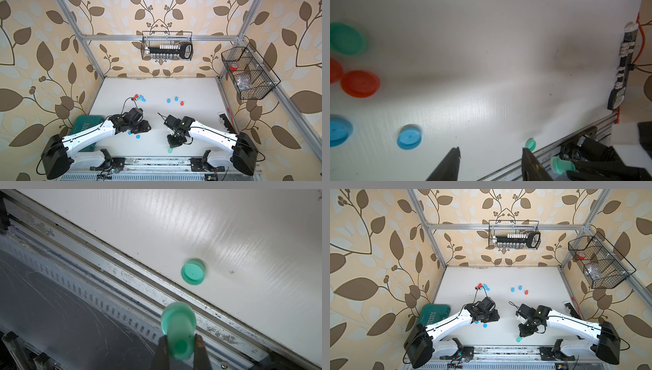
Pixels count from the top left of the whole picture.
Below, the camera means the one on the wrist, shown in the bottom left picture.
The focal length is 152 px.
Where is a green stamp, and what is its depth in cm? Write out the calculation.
Pixel: (178, 329)
Edge pixels: (178, 301), (178, 359)
Apparent span = 359 - 301 = 58 px
True span ≈ 4.0 cm
Distance = focal length · true span / apparent span = 152 · 4.0 / 58 = 10.5 cm
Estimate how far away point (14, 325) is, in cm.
42.6
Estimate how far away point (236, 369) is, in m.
0.219
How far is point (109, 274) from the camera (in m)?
0.216
